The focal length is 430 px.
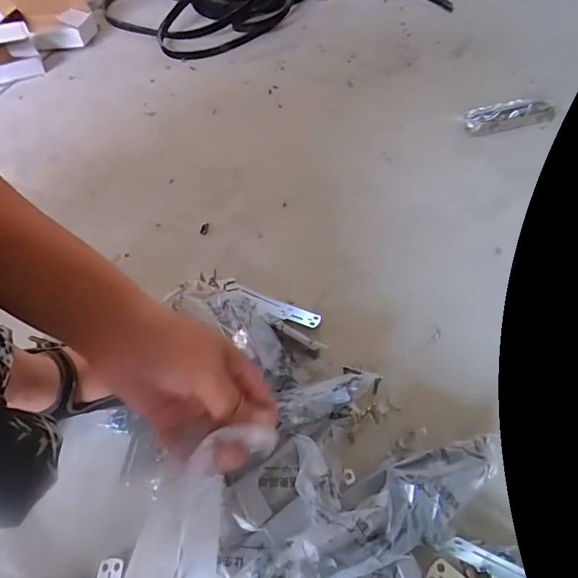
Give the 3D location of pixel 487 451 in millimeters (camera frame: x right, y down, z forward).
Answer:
(181, 148, 393)

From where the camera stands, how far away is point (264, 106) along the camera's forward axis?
0.82m

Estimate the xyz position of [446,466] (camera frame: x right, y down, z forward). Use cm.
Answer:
(13.6, 15.3, 37.3)

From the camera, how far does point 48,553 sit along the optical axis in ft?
1.29

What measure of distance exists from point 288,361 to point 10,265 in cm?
28.3

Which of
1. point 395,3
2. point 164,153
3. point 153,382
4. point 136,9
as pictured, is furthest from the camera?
point 136,9

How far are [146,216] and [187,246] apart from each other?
0.10m

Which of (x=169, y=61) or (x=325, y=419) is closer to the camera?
(x=325, y=419)

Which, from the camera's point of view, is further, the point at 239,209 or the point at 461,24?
the point at 461,24

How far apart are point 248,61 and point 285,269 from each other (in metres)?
0.58

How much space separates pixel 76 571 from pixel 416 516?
302 millimetres

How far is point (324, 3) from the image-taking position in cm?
112.1

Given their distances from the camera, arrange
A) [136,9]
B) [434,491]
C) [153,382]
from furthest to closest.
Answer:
[136,9], [434,491], [153,382]

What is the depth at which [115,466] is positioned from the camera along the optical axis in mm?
440

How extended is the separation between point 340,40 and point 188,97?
1.224ft

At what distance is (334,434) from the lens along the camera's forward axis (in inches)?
15.88

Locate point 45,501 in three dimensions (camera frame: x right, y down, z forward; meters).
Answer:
(-0.236, 0.206, 0.418)

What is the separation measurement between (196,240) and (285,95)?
0.41m

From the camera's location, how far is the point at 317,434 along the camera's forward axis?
1.328 ft

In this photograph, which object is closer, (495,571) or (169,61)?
(495,571)

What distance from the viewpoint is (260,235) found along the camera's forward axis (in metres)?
0.61

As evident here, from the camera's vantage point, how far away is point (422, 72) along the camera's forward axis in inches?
34.55

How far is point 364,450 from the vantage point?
1.435 feet
